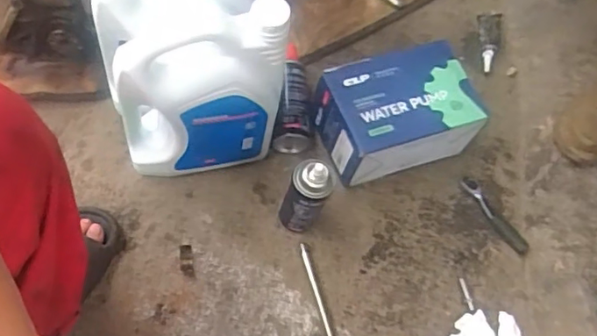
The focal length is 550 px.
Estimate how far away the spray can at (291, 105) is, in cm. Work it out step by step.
Edge pixels: (294, 44), (277, 152)
Real span across the line of sight ~ 18.5 cm
Span in the image = sqrt((294 - 277)**2 + (152 - 44)**2) = 109 px
Depth = focal length * real span / span in the image = 550 * 18.5 / 109 = 93.3 cm
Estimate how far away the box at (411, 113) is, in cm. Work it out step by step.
Edge pixels: (316, 134), (471, 86)
Real span across the line of sight ~ 25.7 cm
Span in the image = sqrt((471 - 316)**2 + (134 - 86)**2) = 162 px
Depth = focal length * real span / span in the image = 550 * 25.7 / 162 = 87.3 cm
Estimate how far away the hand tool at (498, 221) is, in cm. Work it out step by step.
Edge pixels: (461, 179), (525, 255)
Real span across the line of sight ~ 15.9 cm
Span in the image = sqrt((525 - 461)**2 + (255 - 179)**2) = 99 px
Depth = focal length * real span / span in the image = 550 * 15.9 / 99 = 88.3 cm
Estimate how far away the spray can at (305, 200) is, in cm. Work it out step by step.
Edge pixels: (320, 160), (294, 232)
Real span across the line of sight ~ 11.0 cm
Span in the image = sqrt((320 - 294)**2 + (232 - 160)**2) = 77 px
Depth = focal length * real span / span in the image = 550 * 11.0 / 77 = 78.6 cm
